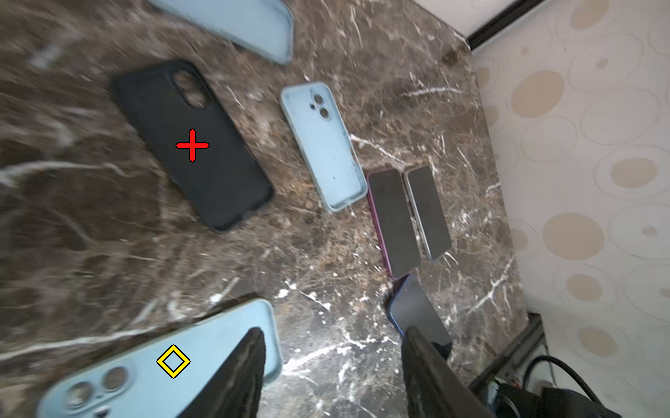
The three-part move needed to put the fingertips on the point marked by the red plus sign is 5 inches to the left, 2 inches up and 6 inches forward.
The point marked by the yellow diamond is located 7 inches from the end effector's fingertips.
